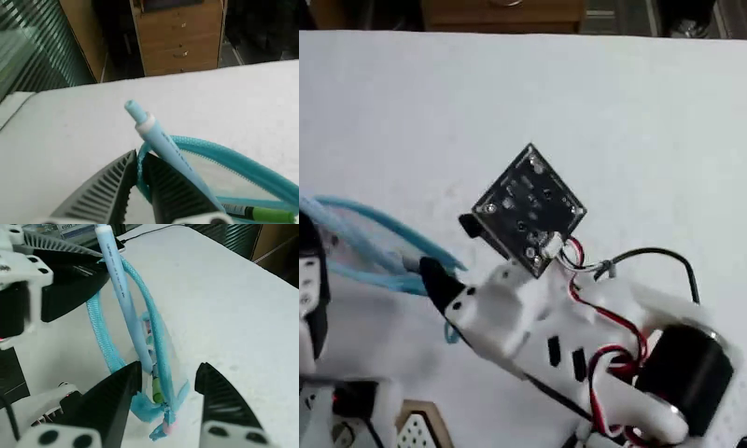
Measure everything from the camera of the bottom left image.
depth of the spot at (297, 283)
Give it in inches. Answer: It's about 54.9 in away.
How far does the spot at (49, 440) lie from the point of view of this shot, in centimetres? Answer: It's roughly 7.2 cm from the lens.
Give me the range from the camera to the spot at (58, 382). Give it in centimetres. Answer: 42.5 cm, roughly.
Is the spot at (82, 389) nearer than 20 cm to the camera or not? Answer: No
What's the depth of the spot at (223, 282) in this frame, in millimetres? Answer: It's about 546 mm away.
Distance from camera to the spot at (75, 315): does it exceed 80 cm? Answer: No
